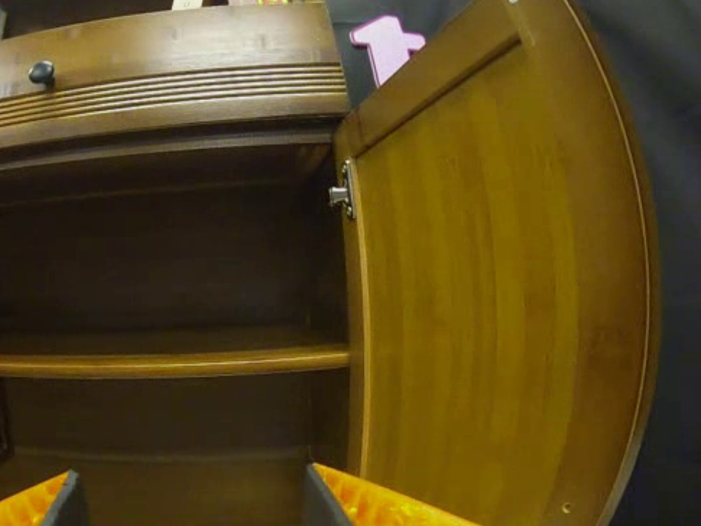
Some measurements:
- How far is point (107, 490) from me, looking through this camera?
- 55.8 centimetres, roughly.
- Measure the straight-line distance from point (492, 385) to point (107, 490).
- Approximately 63.1 centimetres.
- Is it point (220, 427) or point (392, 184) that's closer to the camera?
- It's point (392, 184).
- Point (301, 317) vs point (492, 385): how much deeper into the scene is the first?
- Approximately 49.8 centimetres.
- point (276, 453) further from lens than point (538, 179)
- yep
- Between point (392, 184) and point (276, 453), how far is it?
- They're about 61.9 centimetres apart.
